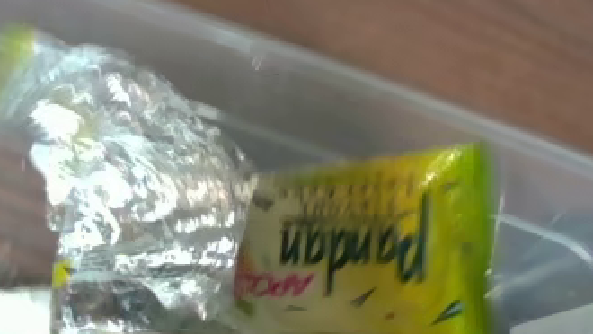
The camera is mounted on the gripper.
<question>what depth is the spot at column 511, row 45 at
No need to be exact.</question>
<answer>It's 32 cm away.</answer>
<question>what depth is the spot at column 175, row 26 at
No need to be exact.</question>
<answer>It's 15 cm away.</answer>
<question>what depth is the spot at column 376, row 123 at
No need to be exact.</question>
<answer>It's 17 cm away.</answer>
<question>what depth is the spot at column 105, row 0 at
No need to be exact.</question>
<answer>It's 15 cm away.</answer>
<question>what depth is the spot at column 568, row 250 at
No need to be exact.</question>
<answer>It's 19 cm away.</answer>
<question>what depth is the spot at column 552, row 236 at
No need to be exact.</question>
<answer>It's 19 cm away.</answer>
